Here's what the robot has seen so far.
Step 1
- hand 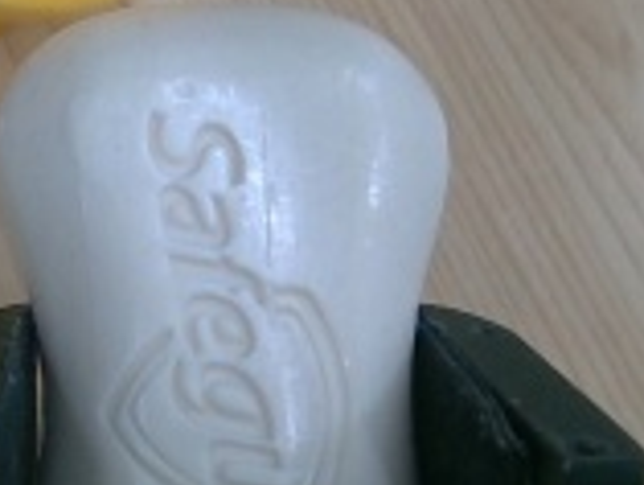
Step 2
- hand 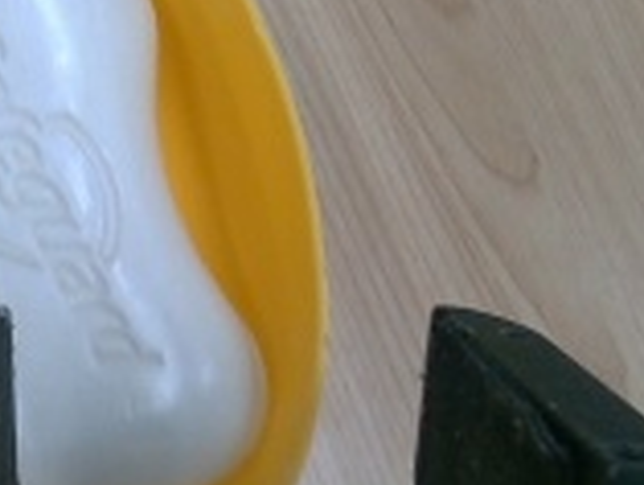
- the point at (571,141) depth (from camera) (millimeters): 220
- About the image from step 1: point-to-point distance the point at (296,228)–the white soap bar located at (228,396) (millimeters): 15
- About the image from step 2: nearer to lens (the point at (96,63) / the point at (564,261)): point at (96,63)
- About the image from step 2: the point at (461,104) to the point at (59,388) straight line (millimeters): 124
